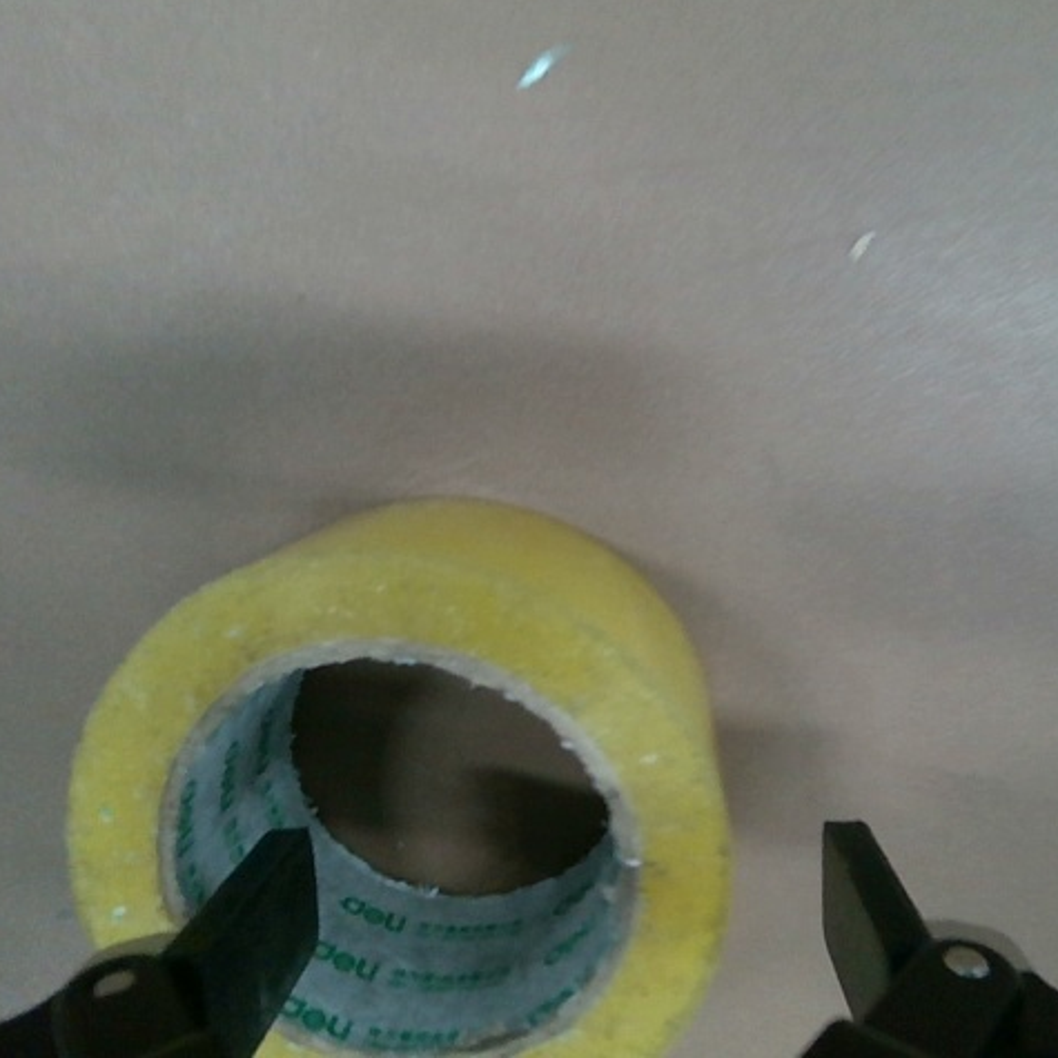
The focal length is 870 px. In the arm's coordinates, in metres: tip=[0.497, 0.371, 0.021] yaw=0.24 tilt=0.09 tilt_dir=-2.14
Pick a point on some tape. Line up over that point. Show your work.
Tape: at (589, 958)
Where the gripper would land: (579, 801)
Gap right in the image: about 0.005 m
Gap up in the image: about -0.010 m
Image right, in the arm's axes = (cos(yaw), sin(yaw)) = (cos(0.24), sin(0.24)) = (0.971, 0.238)
Image up, in the arm's axes = (-sin(yaw), cos(yaw)) = (-0.238, 0.971)
Move = gap right * image right + gap up * image up = 0.005 * (0.971, 0.238) + (-0.010) * (-0.238, 0.971) = (0.007, -0.009) m
Goal = tip + move = (0.497, 0.371) + (0.007, -0.009) = (0.504, 0.362) m
Length of the move = sqrt(0.007^2 + (-0.009)^2) = 0.011 m
Already lined up (within 0.02 m)? 0.011 < 0.02, so yes
